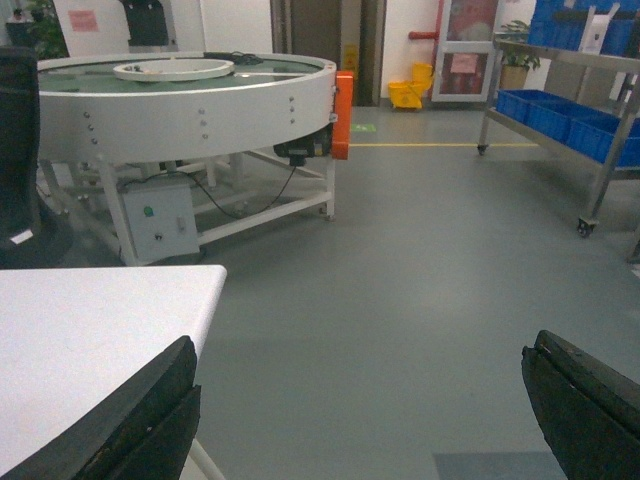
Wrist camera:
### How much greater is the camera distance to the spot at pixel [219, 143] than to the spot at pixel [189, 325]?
Roughly 104.5 centimeters.

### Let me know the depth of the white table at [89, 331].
46.9 centimeters, roughly.

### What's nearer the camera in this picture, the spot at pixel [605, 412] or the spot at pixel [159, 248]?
The closer one is the spot at pixel [605, 412].

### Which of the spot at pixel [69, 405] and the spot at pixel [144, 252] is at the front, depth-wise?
The spot at pixel [69, 405], I think.

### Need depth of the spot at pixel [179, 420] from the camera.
Close to 8.7 centimeters.

